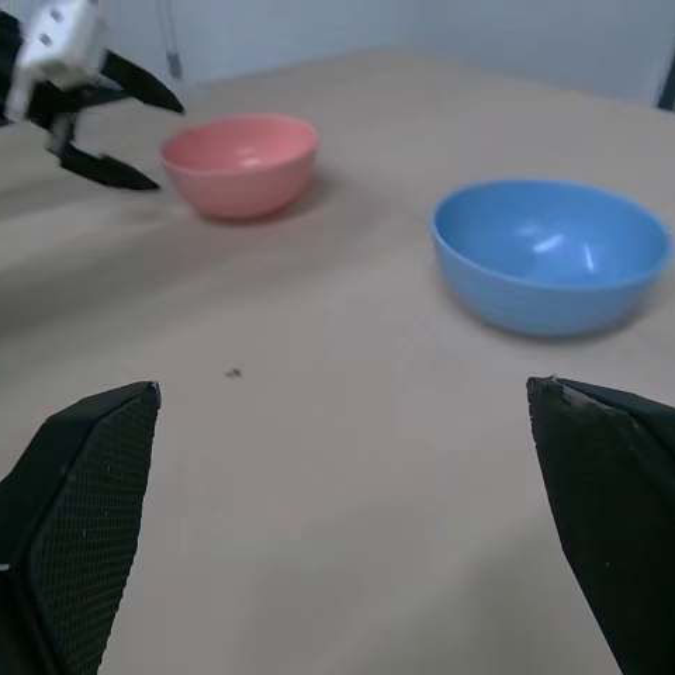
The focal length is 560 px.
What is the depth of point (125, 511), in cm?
8.3
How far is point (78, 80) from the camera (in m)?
0.376
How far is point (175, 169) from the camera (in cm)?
40.7
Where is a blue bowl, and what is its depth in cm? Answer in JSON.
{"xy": [551, 255], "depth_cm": 35.9}
